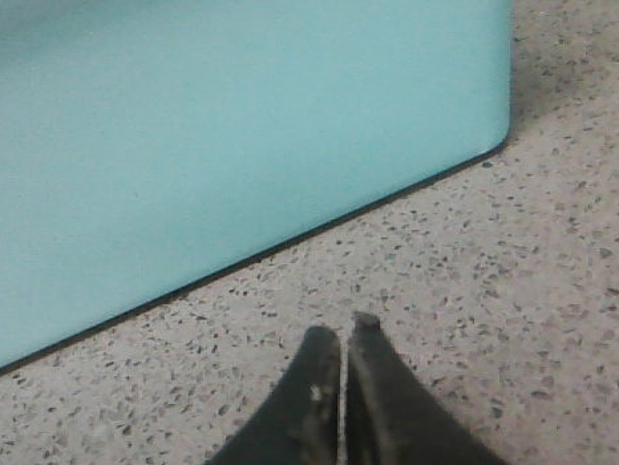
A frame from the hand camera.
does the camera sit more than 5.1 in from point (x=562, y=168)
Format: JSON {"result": true}
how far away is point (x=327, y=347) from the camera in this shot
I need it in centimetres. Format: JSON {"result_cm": 10.1}
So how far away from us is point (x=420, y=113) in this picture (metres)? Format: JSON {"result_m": 0.185}
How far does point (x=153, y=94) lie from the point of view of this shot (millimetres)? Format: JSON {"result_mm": 155}
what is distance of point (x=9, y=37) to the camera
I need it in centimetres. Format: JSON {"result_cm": 13.8}
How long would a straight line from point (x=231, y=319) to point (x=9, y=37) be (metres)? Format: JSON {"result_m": 0.089}
